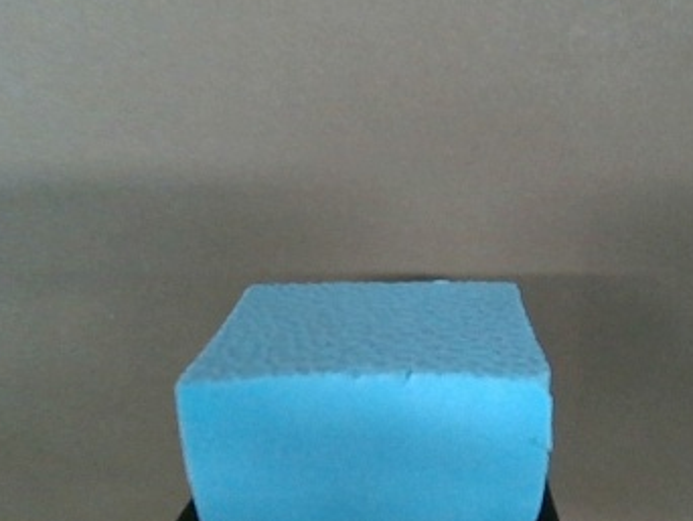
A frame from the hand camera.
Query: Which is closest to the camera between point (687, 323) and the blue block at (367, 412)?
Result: blue block at (367, 412)
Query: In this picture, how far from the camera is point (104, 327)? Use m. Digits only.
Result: 0.226
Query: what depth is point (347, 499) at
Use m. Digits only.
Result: 0.123
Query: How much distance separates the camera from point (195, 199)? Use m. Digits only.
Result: 0.217
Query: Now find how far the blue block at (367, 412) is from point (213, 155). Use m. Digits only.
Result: 0.115
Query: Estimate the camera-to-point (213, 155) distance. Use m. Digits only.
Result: 0.215
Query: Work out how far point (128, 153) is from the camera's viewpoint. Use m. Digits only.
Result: 0.216
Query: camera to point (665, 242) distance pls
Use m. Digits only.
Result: 0.208
